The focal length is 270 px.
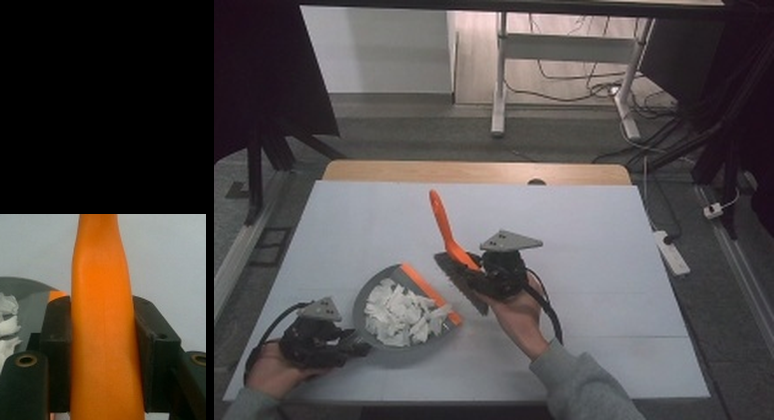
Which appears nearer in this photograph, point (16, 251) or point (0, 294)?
point (0, 294)

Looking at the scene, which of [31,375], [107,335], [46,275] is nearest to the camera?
[31,375]

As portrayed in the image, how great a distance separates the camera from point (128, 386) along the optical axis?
8.1cm

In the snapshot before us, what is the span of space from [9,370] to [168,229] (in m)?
0.317

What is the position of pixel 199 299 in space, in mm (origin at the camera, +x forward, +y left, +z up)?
(260, -89, 17)

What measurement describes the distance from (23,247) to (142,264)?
0.158 metres

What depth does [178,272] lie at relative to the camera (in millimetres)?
286

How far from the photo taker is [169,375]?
80mm

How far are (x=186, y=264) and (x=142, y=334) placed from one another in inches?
9.05

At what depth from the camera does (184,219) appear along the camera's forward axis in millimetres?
348

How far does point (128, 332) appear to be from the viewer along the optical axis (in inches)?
3.48

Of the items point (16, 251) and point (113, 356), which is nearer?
point (113, 356)

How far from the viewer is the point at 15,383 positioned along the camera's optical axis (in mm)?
61

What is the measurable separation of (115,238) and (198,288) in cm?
18.2

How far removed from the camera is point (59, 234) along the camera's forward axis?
0.353m

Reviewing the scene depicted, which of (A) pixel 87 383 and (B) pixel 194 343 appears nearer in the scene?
(A) pixel 87 383

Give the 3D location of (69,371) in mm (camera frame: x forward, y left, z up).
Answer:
(79, 10, -16)

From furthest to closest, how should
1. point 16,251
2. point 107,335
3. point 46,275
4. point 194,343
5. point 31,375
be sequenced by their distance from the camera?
1. point 16,251
2. point 46,275
3. point 194,343
4. point 107,335
5. point 31,375

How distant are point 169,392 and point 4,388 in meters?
0.048

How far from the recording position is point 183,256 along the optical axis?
302 mm

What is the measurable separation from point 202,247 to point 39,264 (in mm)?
188

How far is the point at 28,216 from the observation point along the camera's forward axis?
1.293 feet

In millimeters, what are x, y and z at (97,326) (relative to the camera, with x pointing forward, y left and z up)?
(88, 2, -3)
